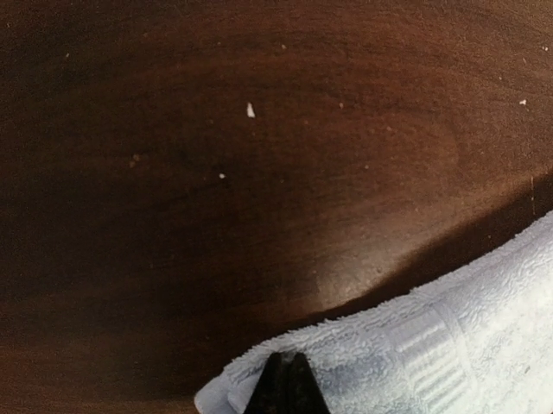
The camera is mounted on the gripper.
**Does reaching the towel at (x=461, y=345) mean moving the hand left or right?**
right

